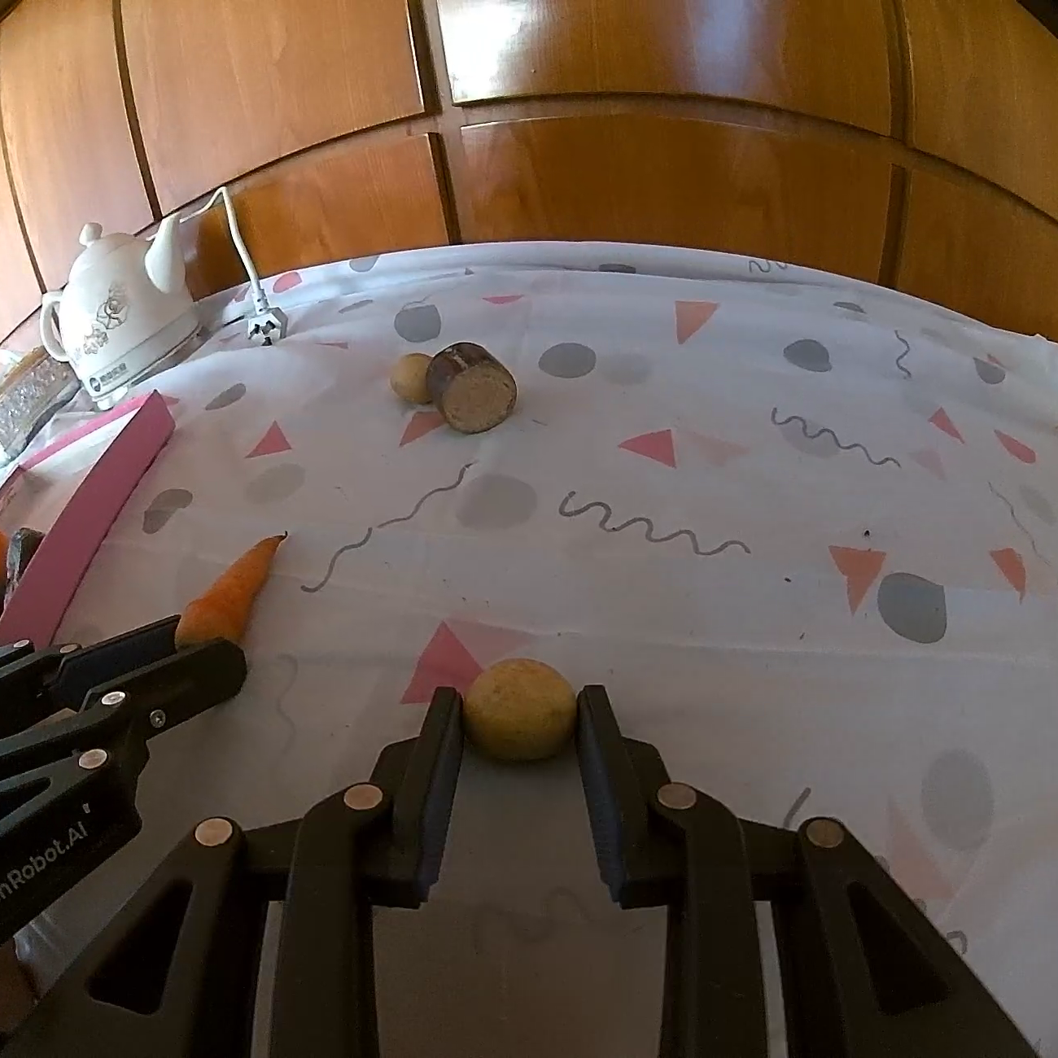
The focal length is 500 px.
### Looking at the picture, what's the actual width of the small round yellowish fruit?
Looks like 25 millimeters.

